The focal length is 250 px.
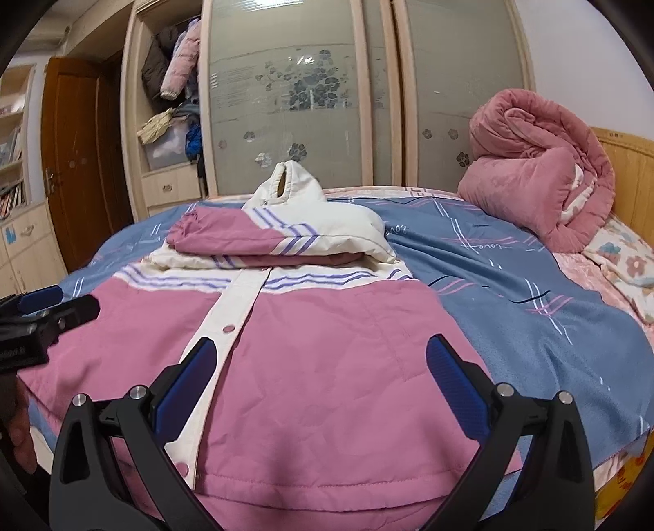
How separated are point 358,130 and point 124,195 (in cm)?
219.3

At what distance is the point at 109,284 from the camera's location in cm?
31.0

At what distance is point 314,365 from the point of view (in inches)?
8.17

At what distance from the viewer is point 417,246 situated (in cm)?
46.0

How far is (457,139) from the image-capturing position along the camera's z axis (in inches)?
38.92

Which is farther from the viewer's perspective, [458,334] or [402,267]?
[402,267]

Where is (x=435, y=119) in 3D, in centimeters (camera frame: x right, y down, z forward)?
(53.2, -70.2, 95.9)

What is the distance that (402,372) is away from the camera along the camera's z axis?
19.0 cm

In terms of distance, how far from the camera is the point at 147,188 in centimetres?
118.3

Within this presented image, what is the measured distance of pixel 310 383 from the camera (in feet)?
0.629

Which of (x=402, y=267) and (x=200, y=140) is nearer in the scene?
(x=402, y=267)

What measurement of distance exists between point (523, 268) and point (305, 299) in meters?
0.397

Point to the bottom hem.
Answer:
(327,498)

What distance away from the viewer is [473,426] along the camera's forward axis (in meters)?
0.061

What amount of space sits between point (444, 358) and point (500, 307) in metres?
0.252

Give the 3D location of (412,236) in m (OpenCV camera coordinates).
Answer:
(0.187, -0.064, 0.504)

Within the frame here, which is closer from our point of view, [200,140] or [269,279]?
[269,279]

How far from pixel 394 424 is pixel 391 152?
1163 millimetres
